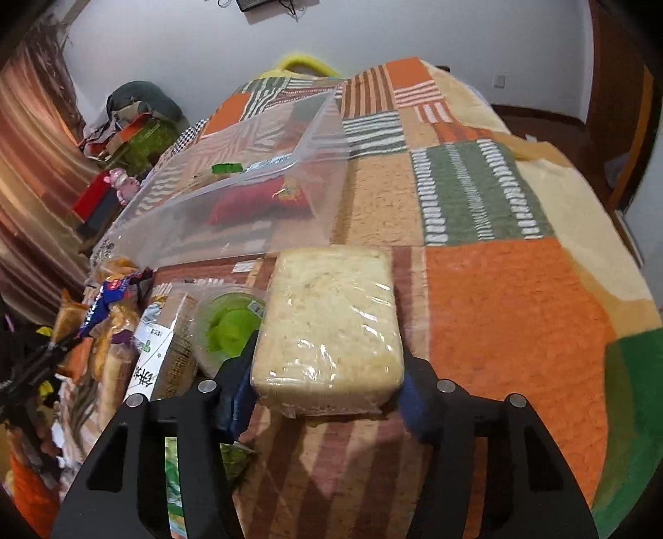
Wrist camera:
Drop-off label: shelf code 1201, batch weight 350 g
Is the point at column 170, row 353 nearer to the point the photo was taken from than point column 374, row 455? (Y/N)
N
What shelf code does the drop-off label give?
The label gives shelf code 1201.
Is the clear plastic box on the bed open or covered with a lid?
The clear plastic box is open at the top.
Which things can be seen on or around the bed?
There is a clear plastic box, a wrapped pale block, a round container with something green in it, various packets, a small pink toy and a patterned bedcover.
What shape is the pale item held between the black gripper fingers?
It is a block with a roughly square face and rounded corners.
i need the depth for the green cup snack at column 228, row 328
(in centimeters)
It's roughly 12.0 cm from the lens.
